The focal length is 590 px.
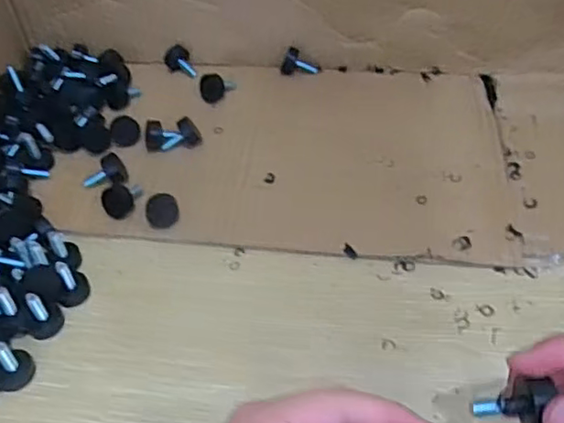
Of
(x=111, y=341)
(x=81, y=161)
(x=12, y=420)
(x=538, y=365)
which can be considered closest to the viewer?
(x=538, y=365)

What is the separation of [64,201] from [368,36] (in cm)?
31.3

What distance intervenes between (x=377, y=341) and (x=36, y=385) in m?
0.221

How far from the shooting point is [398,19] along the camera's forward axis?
1.795ft

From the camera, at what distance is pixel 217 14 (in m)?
0.568

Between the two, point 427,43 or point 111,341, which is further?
point 427,43

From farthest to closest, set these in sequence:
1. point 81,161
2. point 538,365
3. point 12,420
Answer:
point 81,161, point 12,420, point 538,365

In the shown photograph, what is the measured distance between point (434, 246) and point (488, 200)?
65 millimetres

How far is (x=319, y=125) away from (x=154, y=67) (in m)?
0.197

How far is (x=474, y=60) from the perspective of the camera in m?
0.561

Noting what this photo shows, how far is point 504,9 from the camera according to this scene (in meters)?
0.529

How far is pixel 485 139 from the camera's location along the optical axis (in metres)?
0.511

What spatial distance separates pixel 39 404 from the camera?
1.209ft

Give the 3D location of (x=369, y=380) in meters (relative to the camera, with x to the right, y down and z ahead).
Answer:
(0.055, 0.106, 0.371)

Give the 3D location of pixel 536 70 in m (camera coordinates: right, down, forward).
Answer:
(0.243, -0.134, 0.566)

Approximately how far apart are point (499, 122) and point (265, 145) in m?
0.210

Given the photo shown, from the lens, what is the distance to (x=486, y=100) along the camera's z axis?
1.787 feet

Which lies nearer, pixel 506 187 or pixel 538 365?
pixel 538 365

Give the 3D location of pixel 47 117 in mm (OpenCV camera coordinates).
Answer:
(-207, -83, 523)

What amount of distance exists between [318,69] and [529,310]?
0.300m

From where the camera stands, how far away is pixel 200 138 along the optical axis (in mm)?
515

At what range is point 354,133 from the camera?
0.512 m
